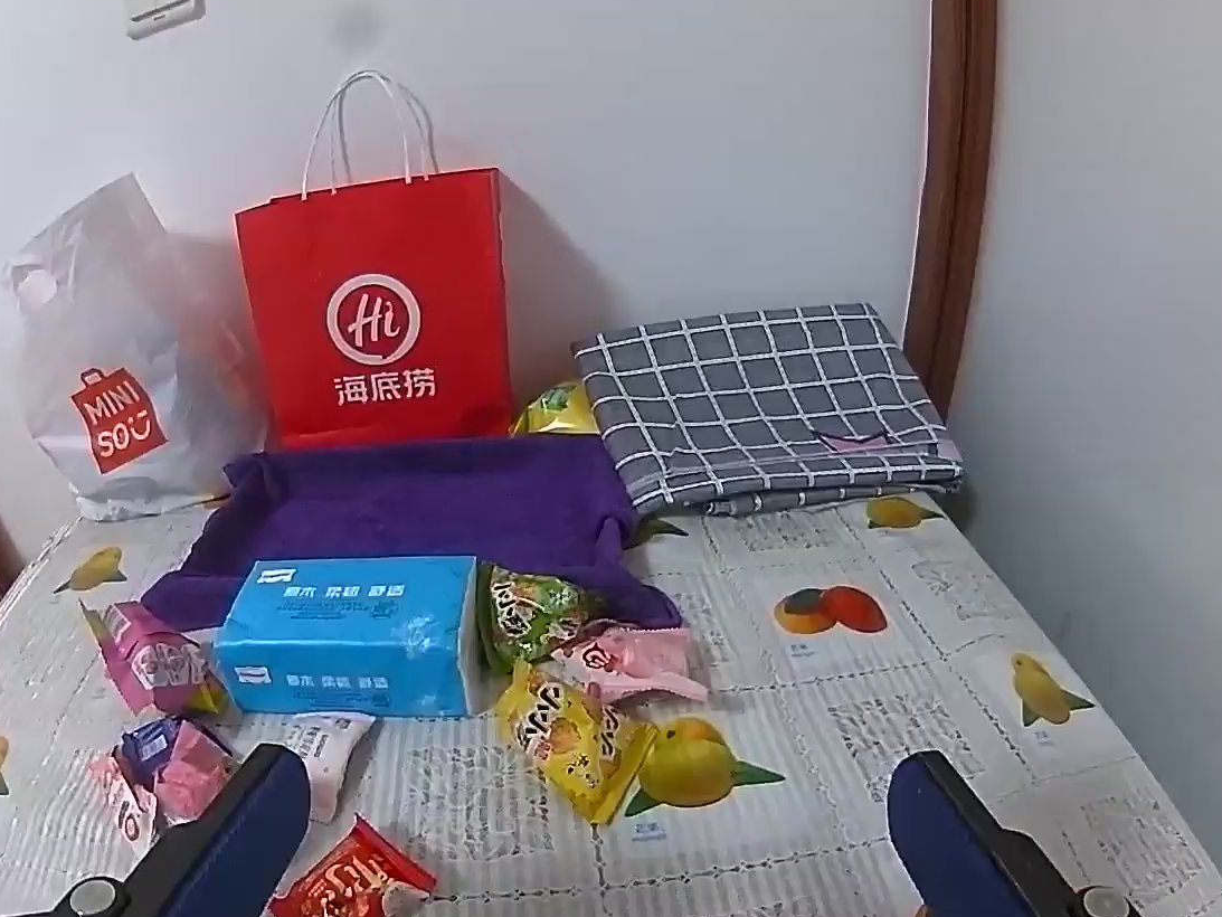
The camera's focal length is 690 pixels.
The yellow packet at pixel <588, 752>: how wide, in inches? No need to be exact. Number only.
2

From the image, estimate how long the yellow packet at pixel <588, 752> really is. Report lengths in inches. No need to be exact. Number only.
3

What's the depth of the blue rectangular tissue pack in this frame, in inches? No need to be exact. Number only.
14

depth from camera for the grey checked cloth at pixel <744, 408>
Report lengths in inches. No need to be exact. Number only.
25

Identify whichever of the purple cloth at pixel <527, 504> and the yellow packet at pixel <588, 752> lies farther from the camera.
purple cloth

